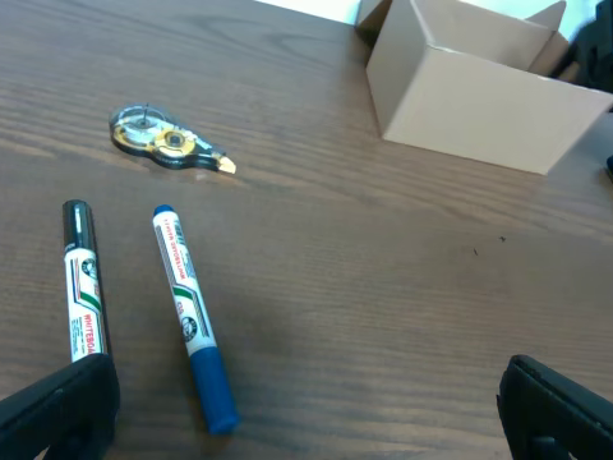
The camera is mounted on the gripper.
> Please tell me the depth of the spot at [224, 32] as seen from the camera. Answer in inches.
18.0 in.
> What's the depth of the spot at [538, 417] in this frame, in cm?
Around 8.0 cm.
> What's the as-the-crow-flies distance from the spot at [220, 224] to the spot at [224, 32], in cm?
About 28.0 cm apart.
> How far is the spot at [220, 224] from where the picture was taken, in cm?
About 28.1 cm from the camera.
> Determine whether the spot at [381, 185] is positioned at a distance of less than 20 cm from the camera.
no
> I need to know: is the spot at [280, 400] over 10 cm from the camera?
yes
